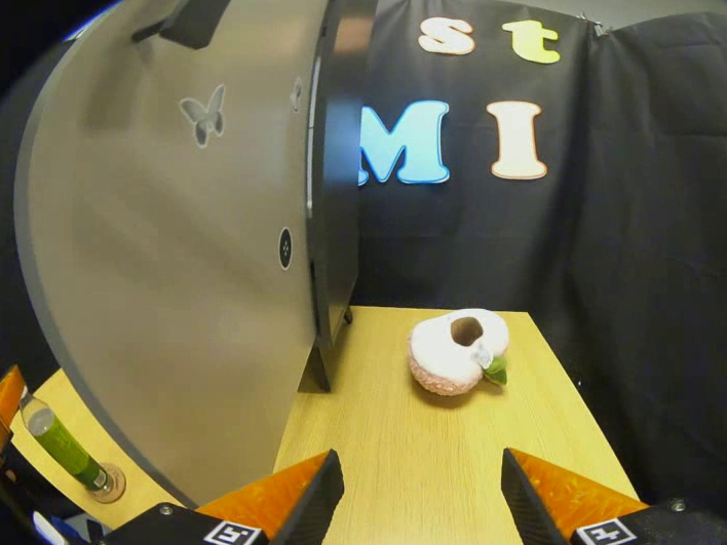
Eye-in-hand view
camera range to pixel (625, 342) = 0.599 m.
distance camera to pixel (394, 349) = 0.611 m.
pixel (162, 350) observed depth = 0.135 m.
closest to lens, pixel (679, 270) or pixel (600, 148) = Pixel (679, 270).
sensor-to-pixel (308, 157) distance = 0.378 m.
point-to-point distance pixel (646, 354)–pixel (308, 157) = 0.821 m.
